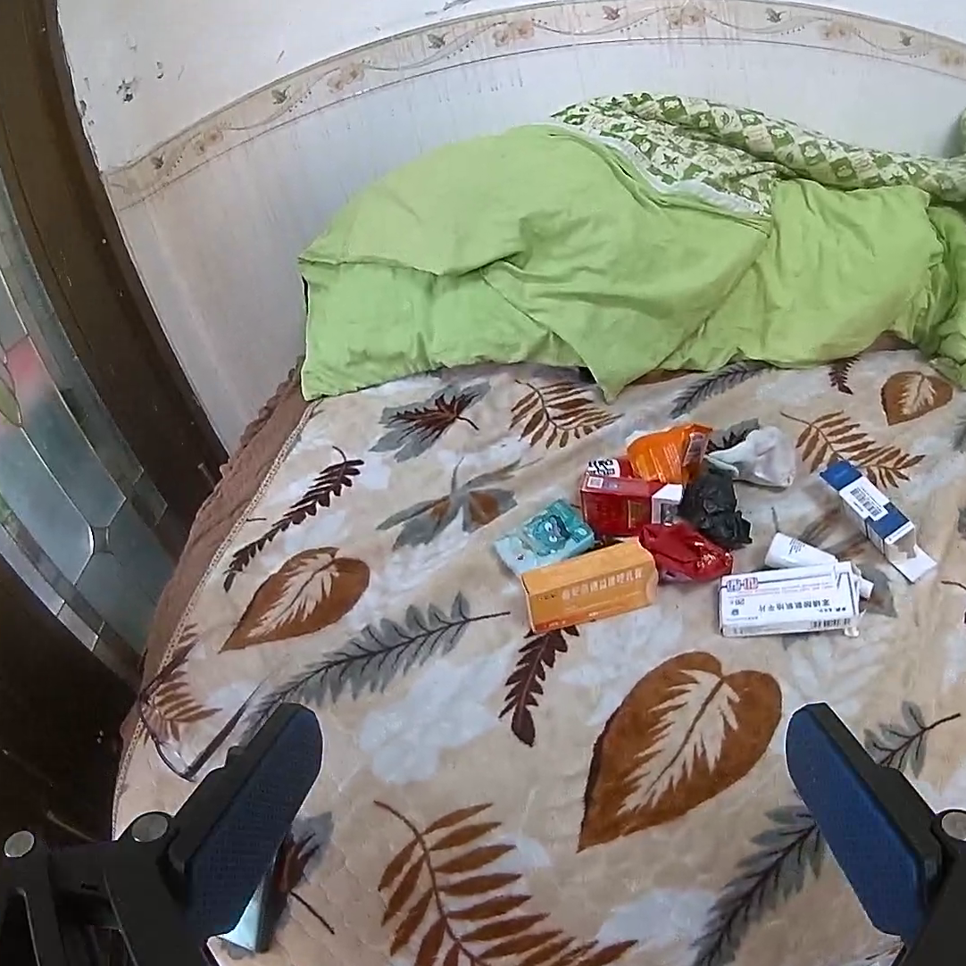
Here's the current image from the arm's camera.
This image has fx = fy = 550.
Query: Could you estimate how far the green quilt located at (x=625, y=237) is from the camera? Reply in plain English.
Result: Along the camera's viewing axis, the green quilt located at (x=625, y=237) is 606 millimeters out.
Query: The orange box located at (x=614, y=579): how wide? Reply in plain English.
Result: To fit around the orange box located at (x=614, y=579), the fingers should spread 54 millimeters.
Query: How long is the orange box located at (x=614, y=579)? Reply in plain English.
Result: At its longest, the orange box located at (x=614, y=579) measures roughly 105 millimeters.
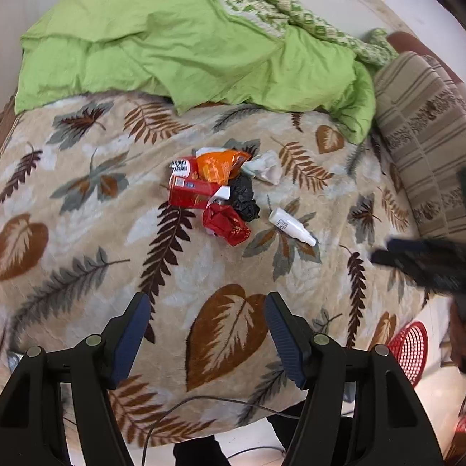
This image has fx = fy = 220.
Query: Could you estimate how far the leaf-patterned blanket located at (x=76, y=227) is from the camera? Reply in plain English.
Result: Along the camera's viewing axis, the leaf-patterned blanket located at (x=76, y=227) is 304 millimeters out.
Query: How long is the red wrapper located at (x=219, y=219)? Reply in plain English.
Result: At its longest, the red wrapper located at (x=219, y=219) measures roughly 83 millimeters.
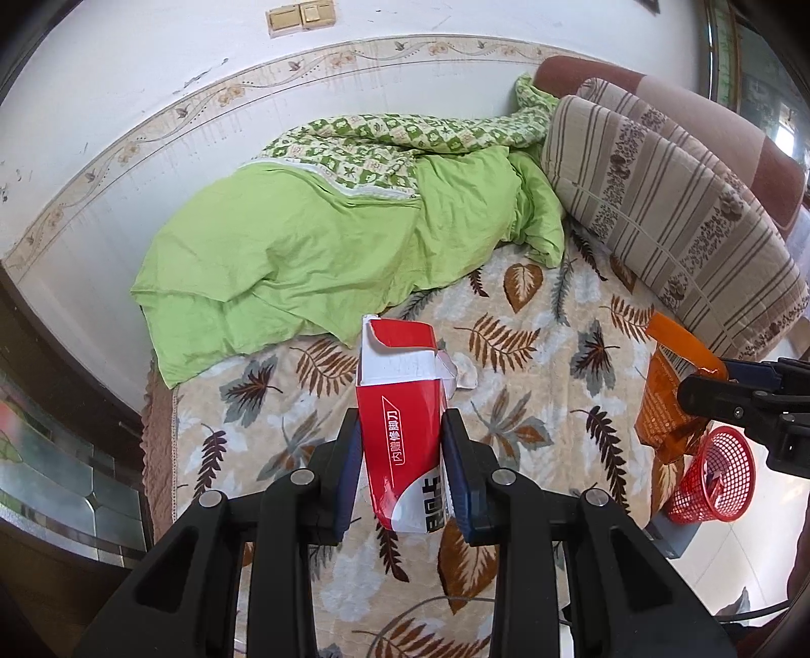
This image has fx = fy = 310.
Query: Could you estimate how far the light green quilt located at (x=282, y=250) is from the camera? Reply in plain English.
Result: Along the camera's viewing axis, the light green quilt located at (x=282, y=250) is 528 millimeters out.
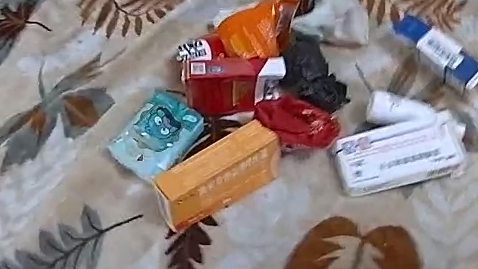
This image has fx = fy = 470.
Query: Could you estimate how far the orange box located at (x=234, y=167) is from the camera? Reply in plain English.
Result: Along the camera's viewing axis, the orange box located at (x=234, y=167) is 357 millimeters out.
